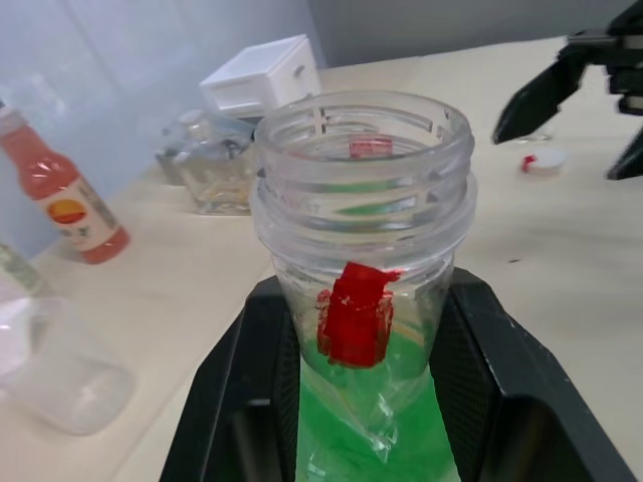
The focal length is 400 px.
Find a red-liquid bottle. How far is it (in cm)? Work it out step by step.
Location: (50, 178)
Endpoints: (35, 201), (74, 166)
Span in pixels = sqrt((74 - 35)**2 + (201 - 166)**2) = 52 px
True span ~ 5.8 cm
Distance = focal length * true span / span in pixels = 400 * 5.8 / 52 = 44.6 cm
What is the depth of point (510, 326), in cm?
6.4
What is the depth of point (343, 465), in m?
0.094
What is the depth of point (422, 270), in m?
0.065
